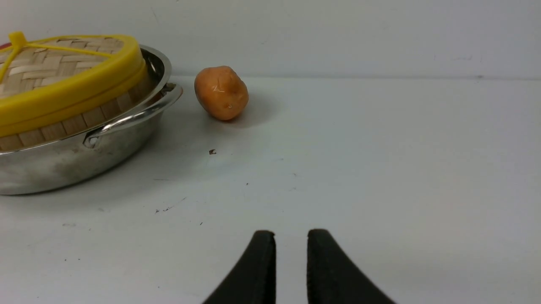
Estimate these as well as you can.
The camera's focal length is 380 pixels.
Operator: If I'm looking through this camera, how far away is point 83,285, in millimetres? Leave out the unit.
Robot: 295
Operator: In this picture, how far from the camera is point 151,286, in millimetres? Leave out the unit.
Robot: 290
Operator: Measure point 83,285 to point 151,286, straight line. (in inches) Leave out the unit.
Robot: 2.1
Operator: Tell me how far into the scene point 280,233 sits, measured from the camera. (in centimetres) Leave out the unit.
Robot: 32.6
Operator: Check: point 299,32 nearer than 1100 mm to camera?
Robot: Yes
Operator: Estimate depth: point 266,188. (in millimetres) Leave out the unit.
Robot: 374
